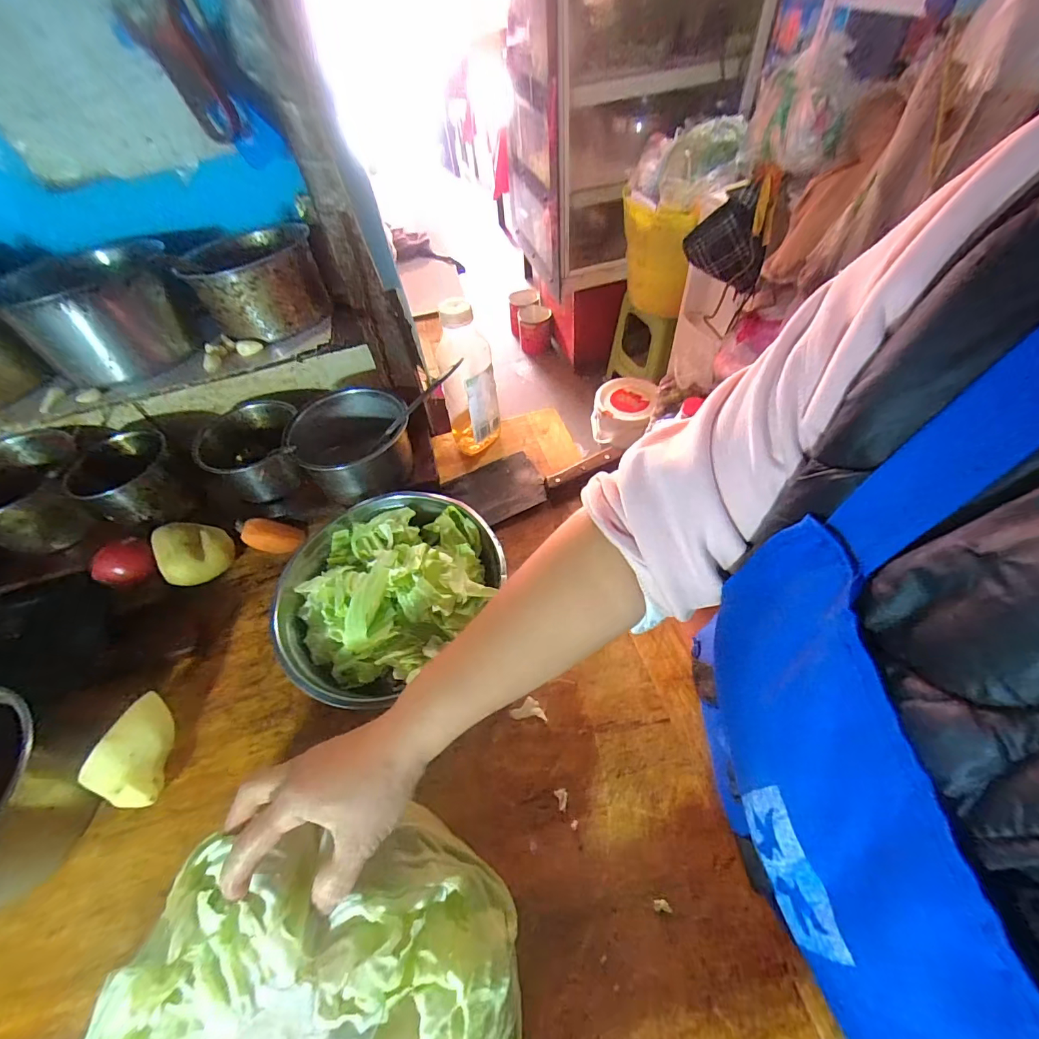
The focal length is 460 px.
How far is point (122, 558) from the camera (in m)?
0.532
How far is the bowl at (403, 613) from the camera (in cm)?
51.8
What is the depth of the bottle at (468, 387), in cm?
61.5
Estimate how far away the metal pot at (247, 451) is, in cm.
63.2
